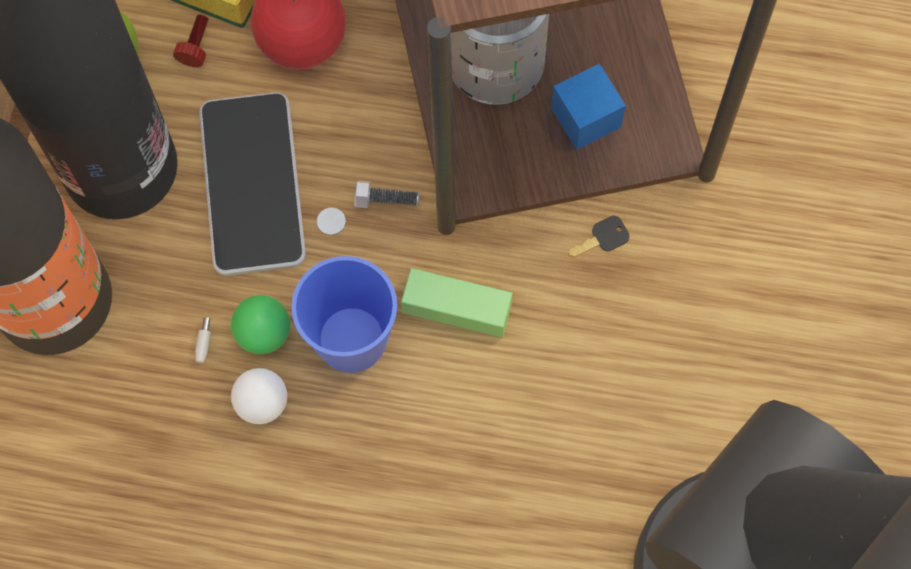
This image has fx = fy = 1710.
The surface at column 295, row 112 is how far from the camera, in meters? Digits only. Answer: 1.32
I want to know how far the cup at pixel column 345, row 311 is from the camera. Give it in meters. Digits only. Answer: 1.26
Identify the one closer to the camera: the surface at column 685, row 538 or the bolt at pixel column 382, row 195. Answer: surface at column 685, row 538
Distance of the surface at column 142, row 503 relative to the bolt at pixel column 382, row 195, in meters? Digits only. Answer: 0.28
